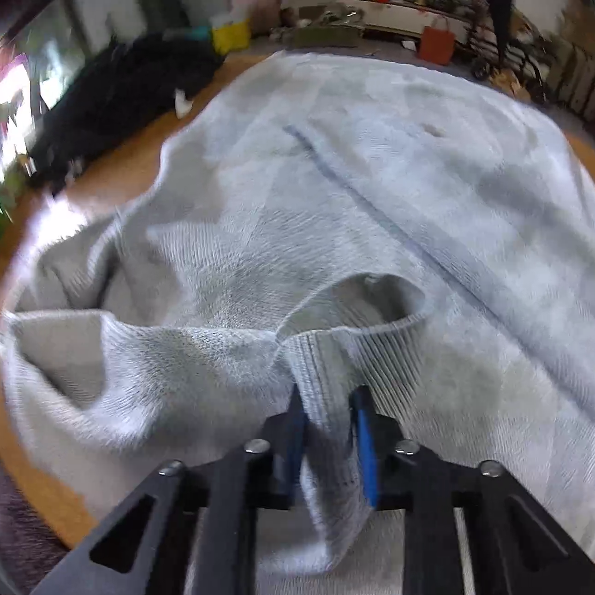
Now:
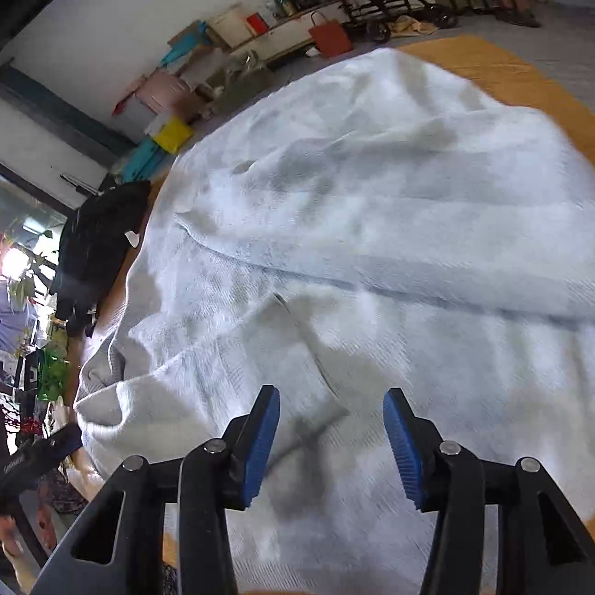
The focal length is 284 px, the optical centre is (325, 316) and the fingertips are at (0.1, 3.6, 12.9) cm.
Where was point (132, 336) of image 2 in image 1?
[154, 241]
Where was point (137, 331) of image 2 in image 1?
[169, 239]
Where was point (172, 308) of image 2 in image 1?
[250, 235]
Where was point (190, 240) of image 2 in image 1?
[305, 155]
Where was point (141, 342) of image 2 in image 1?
[173, 259]
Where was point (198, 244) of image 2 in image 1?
[326, 171]
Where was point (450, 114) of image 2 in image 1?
out of view
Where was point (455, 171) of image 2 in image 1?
out of view
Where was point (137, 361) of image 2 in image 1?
[147, 285]
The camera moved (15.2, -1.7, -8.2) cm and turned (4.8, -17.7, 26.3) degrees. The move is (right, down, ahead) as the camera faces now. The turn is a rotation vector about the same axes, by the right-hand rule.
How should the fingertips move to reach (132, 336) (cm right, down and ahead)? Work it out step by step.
Same point in image 1: (154, 241)
Lens distortion: too large to triangulate
Depth by eye ≈ 26.5 cm
Right of the camera ≈ -21.8 cm
Down from the camera ≈ 2.3 cm
From the fingertips = (right, down, depth) - fingertips = (-21.8, 2.3, 26.5) - (0.1, 3.6, 12.9) = (-21.9, -1.3, 13.6) cm
Between the fingers? no
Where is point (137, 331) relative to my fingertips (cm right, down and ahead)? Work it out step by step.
Same point in image 1: (169, 239)
Lens distortion: too large to triangulate
Depth by eye ≈ 26.7 cm
Right of the camera ≈ -21.0 cm
Down from the camera ≈ 1.8 cm
From the fingertips = (right, down, depth) - fingertips = (-21.0, 1.8, 26.7) - (0.1, 3.6, 12.9) = (-21.1, -1.8, 13.8) cm
Between the fingers? no
